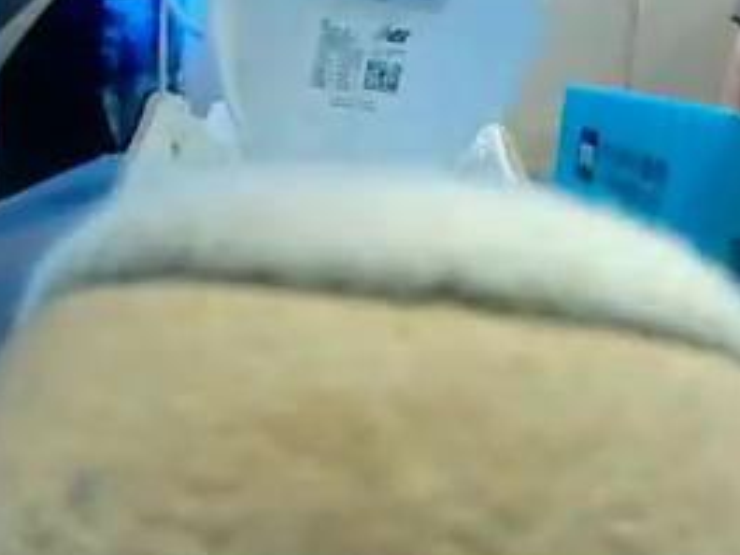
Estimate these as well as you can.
please estimate depth for pixel (643, 203)
In inches, please.
Answer: roughly 17.6 inches
Estimate how far pixel (674, 1) lies from pixel (110, 96) in the physical scene. In inches, please.
Answer: roughly 78.7 inches
closest to cam between pixel (674, 102) and pixel (522, 51)?
Answer: pixel (522, 51)
Range to pixel (531, 18)? In inches, please.
Answer: roughly 5.1 inches
Which is farther away in this picture, pixel (674, 1) or pixel (278, 102)?
Answer: pixel (674, 1)
